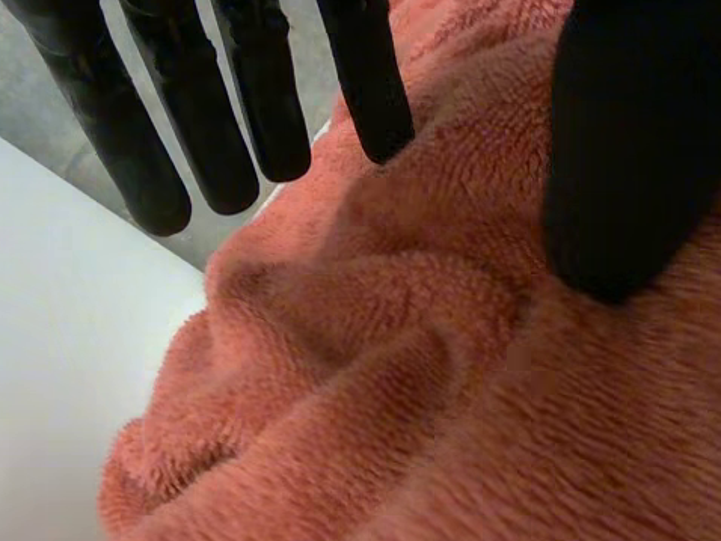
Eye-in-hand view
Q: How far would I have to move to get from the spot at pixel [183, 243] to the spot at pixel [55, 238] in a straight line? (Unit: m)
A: 0.128
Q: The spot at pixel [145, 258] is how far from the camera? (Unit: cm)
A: 42.7
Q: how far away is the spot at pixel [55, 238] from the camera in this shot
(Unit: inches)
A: 14.4
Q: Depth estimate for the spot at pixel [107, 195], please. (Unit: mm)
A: 461
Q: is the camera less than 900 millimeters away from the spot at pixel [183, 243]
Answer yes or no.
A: yes
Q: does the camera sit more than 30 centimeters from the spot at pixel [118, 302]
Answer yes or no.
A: yes
